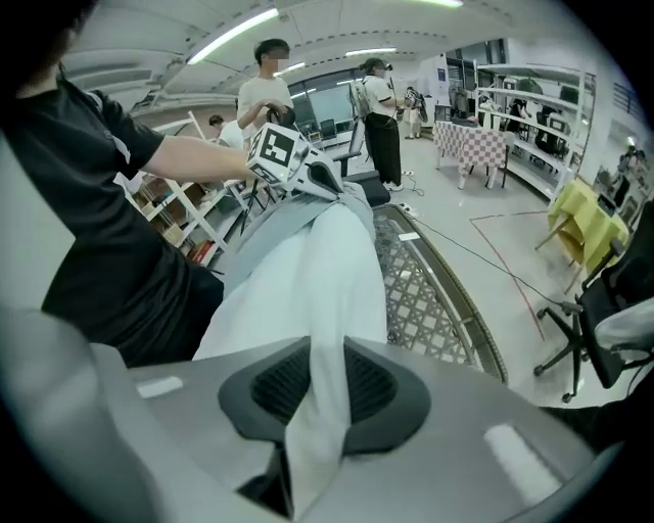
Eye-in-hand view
Operator: The surface at [405, 248] and the surface at [469, 248]: which of them is farther from the lens? Format: JSON
Robot: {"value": "surface at [469, 248]"}
Operator: The surface at [255, 137] and the surface at [390, 295]: which of them is farther from the lens? Format: JSON
Robot: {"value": "surface at [390, 295]"}
Operator: The surface at [454, 215] and the surface at [195, 218]: which of them is farther from the lens? Format: JSON
Robot: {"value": "surface at [195, 218]"}
Operator: how far away is the surface at [225, 225] from the camera in this shot
Report lengths in inches. Format: JSON
Robot: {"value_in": 86.0}
